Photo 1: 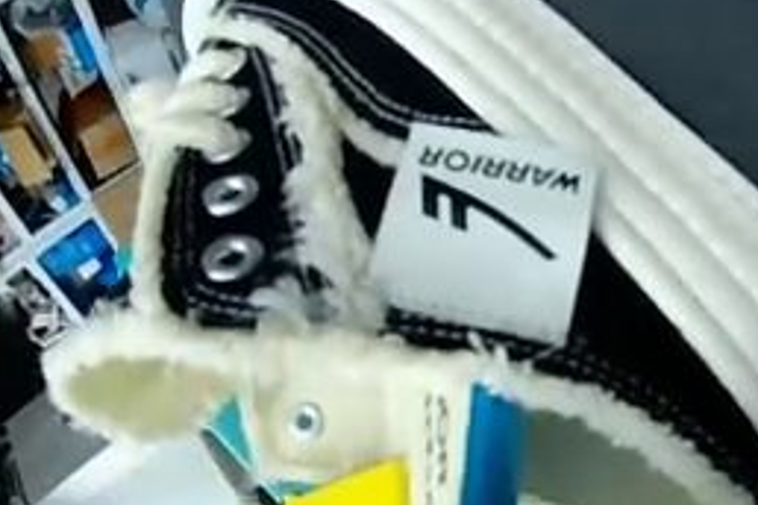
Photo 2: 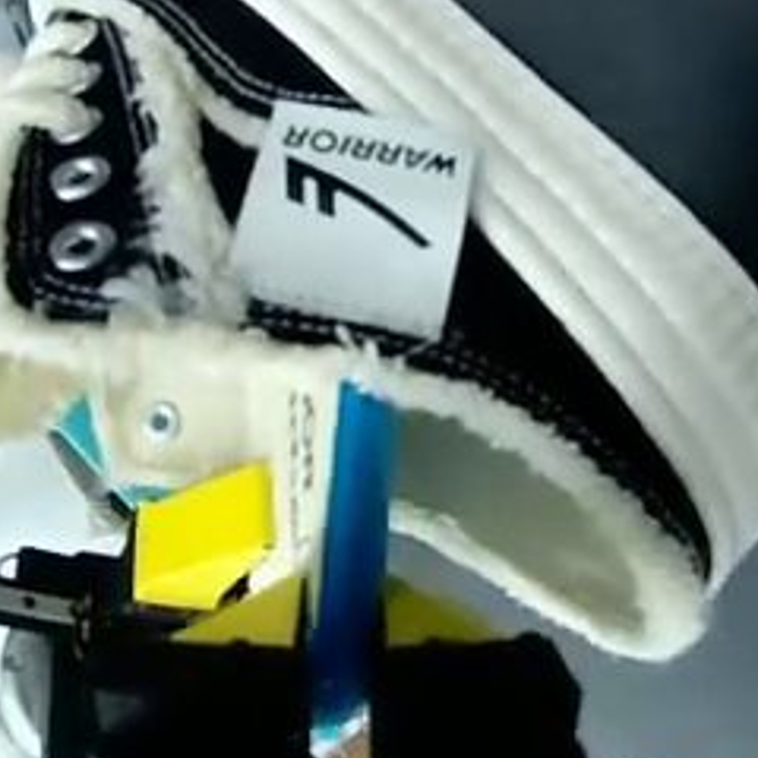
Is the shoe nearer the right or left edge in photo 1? right
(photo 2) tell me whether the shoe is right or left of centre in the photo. right
